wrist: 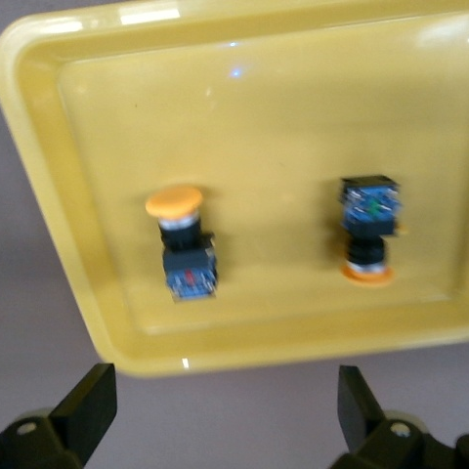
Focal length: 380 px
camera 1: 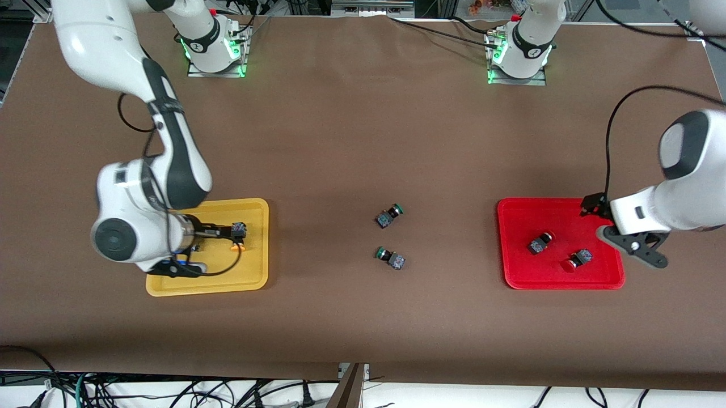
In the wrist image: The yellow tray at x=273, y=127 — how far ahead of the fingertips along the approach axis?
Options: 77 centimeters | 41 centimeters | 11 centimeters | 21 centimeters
11 centimeters
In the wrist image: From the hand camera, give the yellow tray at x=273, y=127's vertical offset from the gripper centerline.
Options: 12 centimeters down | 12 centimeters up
12 centimeters up
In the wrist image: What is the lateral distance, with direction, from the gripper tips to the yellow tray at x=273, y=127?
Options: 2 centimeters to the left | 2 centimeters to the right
2 centimeters to the right
